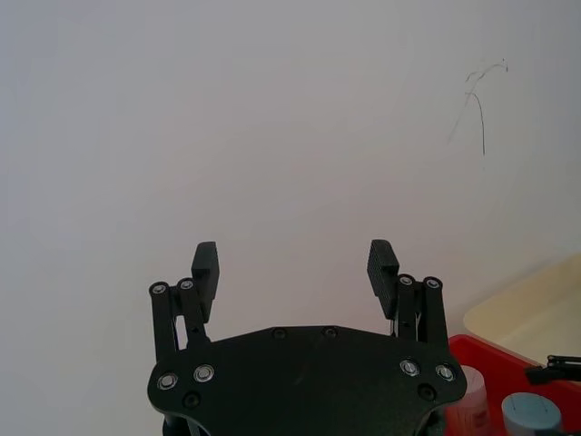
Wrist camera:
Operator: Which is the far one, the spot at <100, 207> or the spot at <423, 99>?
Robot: Looks like the spot at <423, 99>.
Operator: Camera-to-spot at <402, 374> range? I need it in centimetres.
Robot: Around 9.9 centimeters.
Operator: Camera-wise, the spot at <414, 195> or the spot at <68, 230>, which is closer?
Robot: That would be the spot at <68, 230>.
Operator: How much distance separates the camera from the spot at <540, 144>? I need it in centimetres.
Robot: Somewhere near 65.3 centimeters.
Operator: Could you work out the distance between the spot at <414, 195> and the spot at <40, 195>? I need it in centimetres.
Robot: About 50.8 centimeters apart.
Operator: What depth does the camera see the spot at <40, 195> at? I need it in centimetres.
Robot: 39.9 centimeters from the camera.
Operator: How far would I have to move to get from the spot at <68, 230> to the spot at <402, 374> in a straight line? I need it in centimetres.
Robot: Best guess: 42.8 centimeters.
